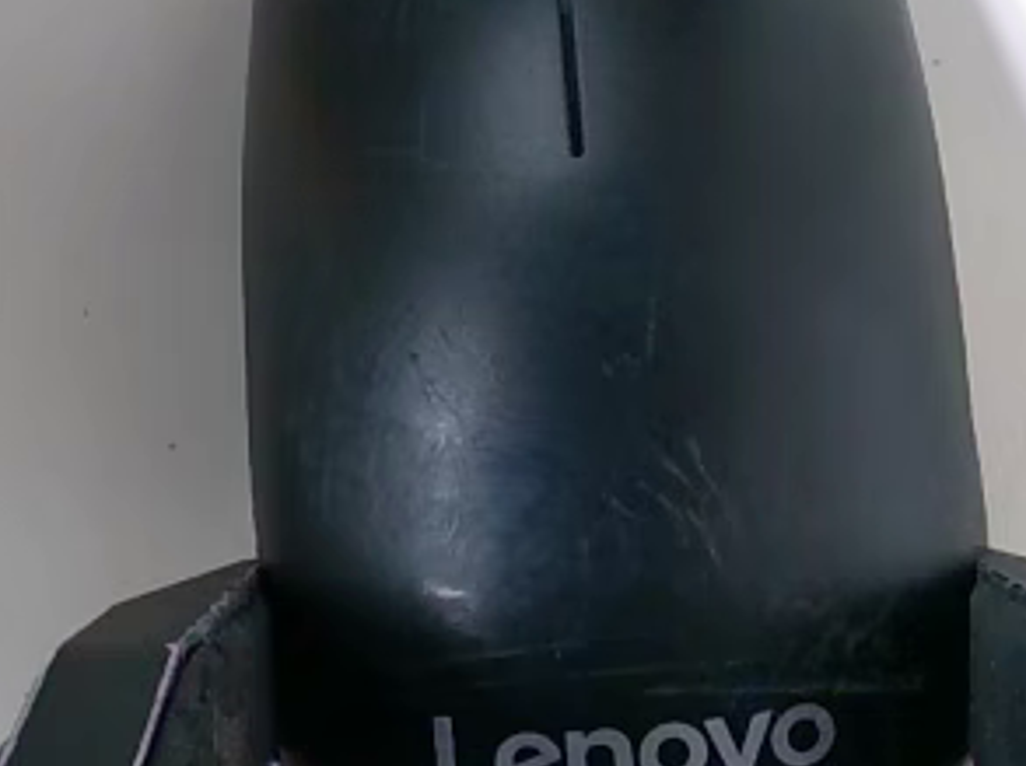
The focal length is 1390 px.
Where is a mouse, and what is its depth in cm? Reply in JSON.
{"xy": [621, 477], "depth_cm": 8.9}
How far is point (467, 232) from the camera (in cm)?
9.5
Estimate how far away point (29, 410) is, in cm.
12.9
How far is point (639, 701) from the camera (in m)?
0.087
